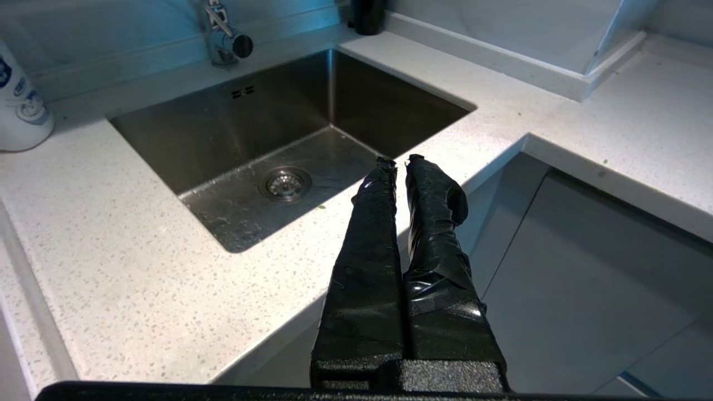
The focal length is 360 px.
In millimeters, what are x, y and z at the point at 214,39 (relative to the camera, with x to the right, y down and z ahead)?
(-264, -308, 668)

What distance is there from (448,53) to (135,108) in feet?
2.084

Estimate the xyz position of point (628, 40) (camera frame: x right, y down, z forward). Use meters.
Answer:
(0.581, -0.355, 0.771)

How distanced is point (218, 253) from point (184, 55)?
51.1cm

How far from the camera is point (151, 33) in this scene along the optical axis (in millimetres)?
653

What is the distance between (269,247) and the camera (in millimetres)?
388

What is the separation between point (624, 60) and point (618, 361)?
627 millimetres

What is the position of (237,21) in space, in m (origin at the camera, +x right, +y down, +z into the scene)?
(-0.249, -0.381, 0.746)

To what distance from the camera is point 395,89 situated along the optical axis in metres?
0.765

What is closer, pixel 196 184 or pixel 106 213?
pixel 106 213

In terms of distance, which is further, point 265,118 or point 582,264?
point 265,118

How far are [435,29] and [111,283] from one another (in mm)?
784

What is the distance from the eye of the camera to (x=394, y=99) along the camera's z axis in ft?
2.558

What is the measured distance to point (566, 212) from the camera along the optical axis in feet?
2.032

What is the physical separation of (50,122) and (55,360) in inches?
15.75

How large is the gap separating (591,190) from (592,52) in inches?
9.98

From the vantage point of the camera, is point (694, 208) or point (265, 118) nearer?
point (694, 208)

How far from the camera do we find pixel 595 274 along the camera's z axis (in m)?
0.639

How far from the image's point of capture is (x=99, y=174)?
468 mm

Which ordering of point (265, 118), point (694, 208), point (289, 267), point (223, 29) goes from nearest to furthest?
point (289, 267) < point (694, 208) < point (223, 29) < point (265, 118)

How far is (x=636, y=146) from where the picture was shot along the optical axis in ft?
1.861

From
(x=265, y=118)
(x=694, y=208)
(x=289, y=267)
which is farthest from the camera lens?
(x=265, y=118)

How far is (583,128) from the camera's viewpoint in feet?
1.977
